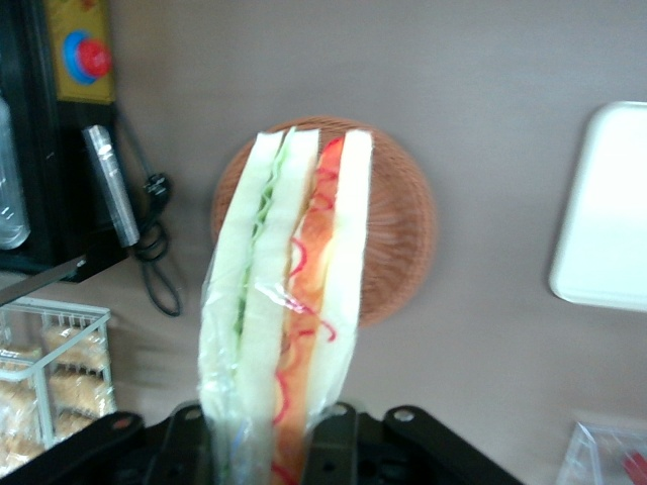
Which object, the point at column 350, row 221 or the point at column 598, row 414, has more distance to the camera?
Answer: The point at column 598, row 414 is more distant.
I'd like the distance from the camera to the point at column 126, row 161. (Unit: mm)
Answer: Somewhere near 584 mm.
Give the depth of the point at column 417, row 176 relative to the camera. (Unit: mm)
Answer: The camera is 481 mm from the point at column 417, row 176.
